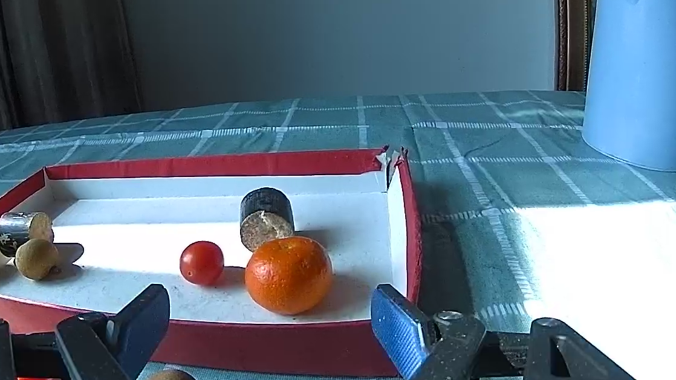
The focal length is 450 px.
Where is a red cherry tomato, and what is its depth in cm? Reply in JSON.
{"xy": [200, 263], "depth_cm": 25.5}
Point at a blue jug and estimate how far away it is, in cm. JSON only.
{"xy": [646, 69], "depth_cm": 30.8}
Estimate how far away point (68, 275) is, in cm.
28.0
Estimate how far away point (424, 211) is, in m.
0.311
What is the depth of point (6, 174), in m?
0.500
